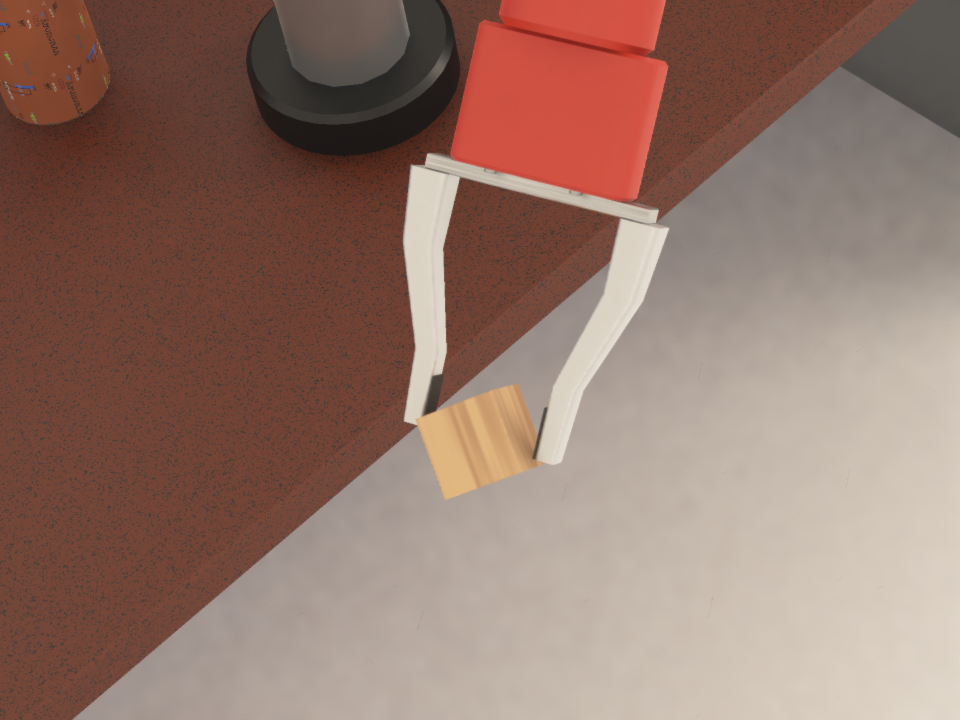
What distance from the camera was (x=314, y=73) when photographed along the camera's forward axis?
50.87 inches

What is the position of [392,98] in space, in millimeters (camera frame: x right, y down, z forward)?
(-50, -150, 1283)

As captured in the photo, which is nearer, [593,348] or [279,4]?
[593,348]

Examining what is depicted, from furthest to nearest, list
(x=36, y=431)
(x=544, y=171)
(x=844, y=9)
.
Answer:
(x=844, y=9), (x=36, y=431), (x=544, y=171)

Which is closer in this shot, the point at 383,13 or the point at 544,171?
the point at 544,171

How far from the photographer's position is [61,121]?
1348 millimetres

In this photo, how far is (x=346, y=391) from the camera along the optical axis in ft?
3.958

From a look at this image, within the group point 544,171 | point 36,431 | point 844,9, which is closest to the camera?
point 544,171

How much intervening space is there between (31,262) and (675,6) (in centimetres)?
41.0

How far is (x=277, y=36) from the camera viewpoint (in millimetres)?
1325

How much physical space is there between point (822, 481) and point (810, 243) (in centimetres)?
25.4

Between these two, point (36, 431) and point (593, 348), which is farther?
point (36, 431)

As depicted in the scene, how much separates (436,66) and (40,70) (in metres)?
0.233

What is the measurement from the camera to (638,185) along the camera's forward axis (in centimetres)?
82.7

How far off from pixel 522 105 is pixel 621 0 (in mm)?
54

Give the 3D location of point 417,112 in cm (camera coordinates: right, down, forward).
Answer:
(-3.6, -14.3, 129.5)

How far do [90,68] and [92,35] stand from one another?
0.064 ft

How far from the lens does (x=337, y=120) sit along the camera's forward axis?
1.282 metres

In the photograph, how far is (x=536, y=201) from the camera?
1269mm

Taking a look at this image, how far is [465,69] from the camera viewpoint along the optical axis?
1338 millimetres

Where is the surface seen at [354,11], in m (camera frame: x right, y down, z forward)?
(-0.070, -0.194, 1.251)

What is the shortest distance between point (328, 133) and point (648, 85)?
504mm

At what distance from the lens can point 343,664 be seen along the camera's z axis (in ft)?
5.937
